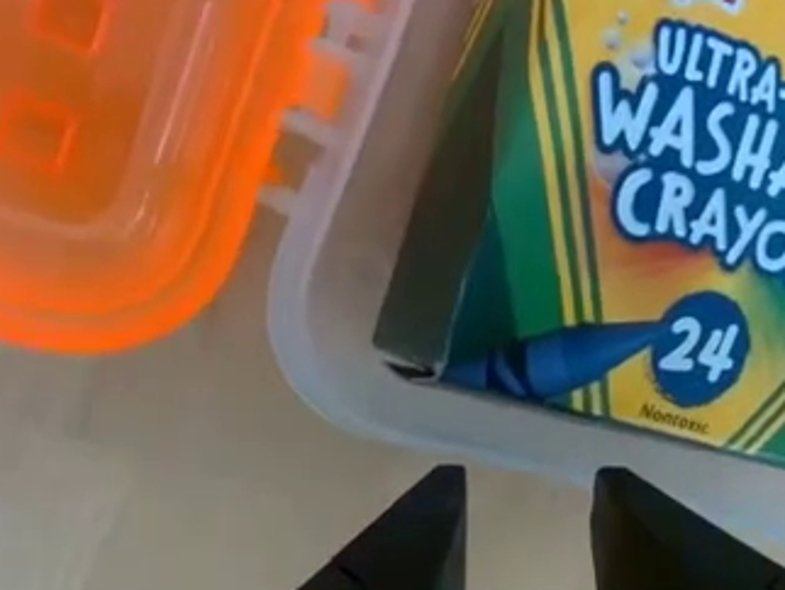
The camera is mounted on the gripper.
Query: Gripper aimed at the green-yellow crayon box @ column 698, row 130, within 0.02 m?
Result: no
